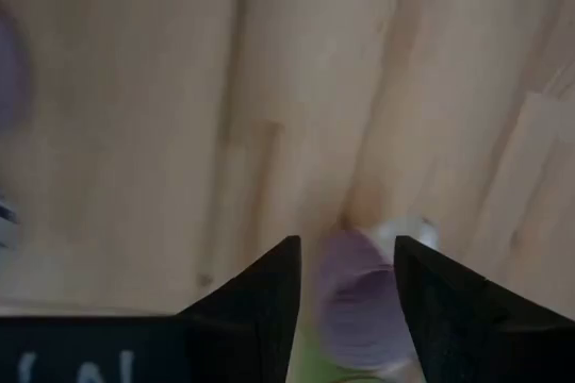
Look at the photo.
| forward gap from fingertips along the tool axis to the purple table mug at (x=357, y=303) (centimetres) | 8.9 |
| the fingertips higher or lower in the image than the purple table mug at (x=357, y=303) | higher |
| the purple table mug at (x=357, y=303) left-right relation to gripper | right |
